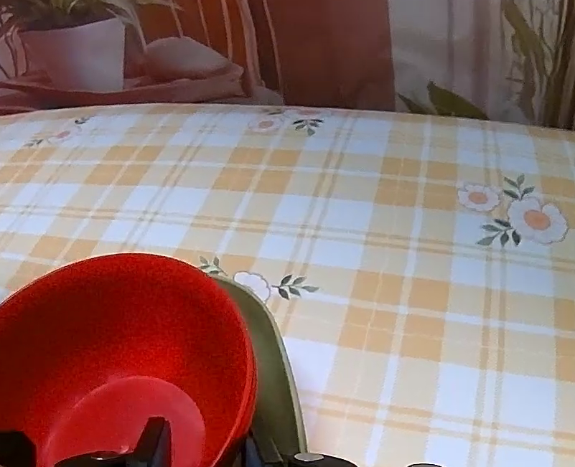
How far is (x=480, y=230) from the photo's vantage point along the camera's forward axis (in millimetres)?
297

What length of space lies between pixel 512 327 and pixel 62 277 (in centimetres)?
20.4

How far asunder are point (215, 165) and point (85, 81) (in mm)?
287

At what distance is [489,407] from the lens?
216 mm

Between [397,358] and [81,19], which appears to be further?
[81,19]

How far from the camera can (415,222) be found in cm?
30.7

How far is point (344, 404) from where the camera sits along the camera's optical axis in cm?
22.7

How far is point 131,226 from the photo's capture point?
1.102 ft

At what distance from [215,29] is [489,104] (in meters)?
0.264

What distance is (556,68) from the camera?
0.405 m

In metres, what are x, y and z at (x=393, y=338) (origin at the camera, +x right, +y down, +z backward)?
(0.051, 0.049, -0.250)

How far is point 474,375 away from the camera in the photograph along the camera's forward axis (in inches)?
9.00

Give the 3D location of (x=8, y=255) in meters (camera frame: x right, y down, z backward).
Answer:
(-0.190, 0.011, -0.334)

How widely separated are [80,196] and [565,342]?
327mm

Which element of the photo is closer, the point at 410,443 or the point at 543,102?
the point at 410,443

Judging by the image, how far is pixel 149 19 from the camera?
0.495 metres

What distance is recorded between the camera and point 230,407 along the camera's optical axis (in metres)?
0.157

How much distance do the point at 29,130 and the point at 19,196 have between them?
121 mm

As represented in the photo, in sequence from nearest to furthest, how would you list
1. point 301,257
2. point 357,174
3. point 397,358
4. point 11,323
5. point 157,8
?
point 11,323, point 397,358, point 301,257, point 357,174, point 157,8

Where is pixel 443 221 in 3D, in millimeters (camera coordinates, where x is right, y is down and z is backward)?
(91, -9, -305)

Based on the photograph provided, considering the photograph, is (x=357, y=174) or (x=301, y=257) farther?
(x=357, y=174)

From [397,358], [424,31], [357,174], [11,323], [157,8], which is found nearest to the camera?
[11,323]

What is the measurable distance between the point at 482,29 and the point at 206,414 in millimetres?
388
